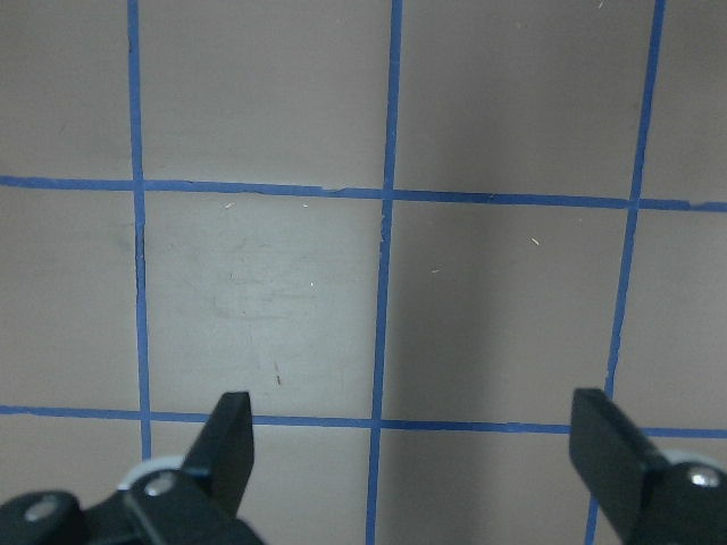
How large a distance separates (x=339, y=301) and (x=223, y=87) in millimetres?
229

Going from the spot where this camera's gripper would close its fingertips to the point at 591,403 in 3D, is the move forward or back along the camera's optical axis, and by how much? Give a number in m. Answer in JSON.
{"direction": "back", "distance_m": 0.027}

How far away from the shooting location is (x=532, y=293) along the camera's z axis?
1.741 ft

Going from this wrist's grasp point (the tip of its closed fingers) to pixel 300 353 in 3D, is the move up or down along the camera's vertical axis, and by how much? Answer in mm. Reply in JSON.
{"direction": "down", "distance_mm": 45}

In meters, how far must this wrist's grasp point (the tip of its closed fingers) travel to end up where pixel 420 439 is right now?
0.42

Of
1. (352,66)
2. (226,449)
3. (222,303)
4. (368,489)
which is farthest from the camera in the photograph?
(368,489)

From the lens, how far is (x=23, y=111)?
0.49m

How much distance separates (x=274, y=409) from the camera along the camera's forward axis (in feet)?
1.80

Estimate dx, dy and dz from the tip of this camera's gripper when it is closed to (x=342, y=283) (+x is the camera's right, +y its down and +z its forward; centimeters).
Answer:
(-4.2, -2.6, 36.8)

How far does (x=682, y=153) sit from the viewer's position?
0.51 meters

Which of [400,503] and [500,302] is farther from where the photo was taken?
[400,503]

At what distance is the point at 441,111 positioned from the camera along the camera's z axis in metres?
0.50

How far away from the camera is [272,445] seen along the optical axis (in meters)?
0.56

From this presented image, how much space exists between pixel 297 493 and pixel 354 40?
0.46 meters

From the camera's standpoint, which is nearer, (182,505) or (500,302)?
(182,505)

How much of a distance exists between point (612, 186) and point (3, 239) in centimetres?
59.3

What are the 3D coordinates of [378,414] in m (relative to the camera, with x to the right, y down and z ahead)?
(0.006, 0.150, 0.552)

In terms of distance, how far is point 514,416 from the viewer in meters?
0.55

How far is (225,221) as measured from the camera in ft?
1.69

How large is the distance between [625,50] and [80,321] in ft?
1.93

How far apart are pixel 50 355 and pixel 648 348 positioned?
0.61 meters

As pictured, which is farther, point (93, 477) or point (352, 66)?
point (93, 477)

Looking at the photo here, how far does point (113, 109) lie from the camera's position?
0.49 metres

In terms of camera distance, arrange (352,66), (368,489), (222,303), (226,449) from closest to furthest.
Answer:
(226,449), (352,66), (222,303), (368,489)

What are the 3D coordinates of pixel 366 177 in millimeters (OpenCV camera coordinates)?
(-6, -89, 509)

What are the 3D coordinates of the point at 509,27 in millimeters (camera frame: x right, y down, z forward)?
(125, -223, 487)

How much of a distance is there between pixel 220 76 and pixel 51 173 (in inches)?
7.37
